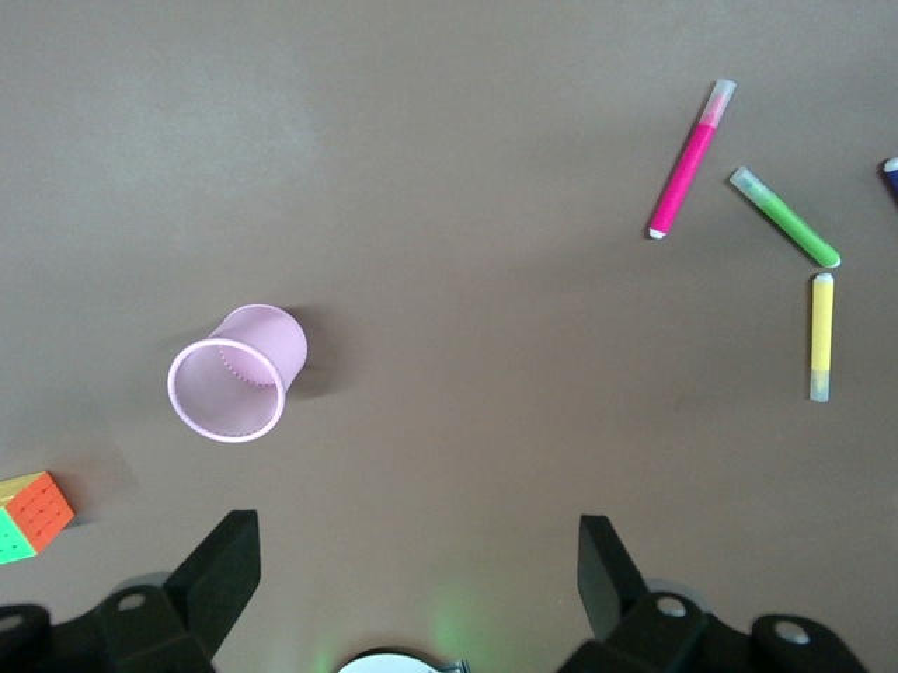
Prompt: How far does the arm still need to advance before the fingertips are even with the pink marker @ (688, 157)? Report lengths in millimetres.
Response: 306mm

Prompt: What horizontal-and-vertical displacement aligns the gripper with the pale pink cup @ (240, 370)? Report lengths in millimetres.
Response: left by 191mm, then up by 4mm

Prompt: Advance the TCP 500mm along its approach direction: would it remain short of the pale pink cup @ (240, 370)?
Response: nope

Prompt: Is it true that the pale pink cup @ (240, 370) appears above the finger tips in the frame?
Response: yep

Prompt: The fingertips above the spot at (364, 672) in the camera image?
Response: yep

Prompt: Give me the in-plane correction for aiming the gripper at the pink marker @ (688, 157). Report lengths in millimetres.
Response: right by 207mm, then up by 191mm

